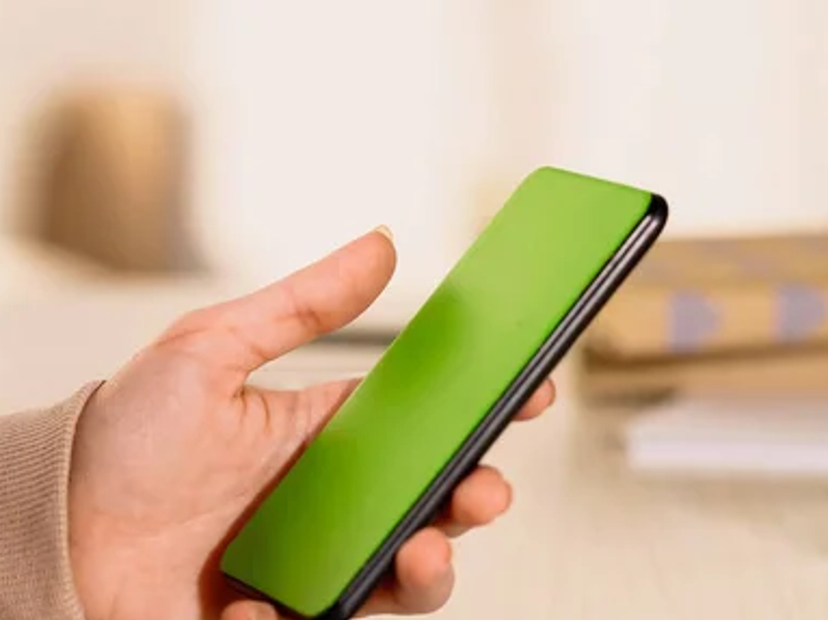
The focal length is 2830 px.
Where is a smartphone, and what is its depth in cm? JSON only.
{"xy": [442, 396], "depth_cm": 75.6}
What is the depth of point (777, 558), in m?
0.898
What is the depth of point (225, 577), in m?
0.790
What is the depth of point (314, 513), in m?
0.769
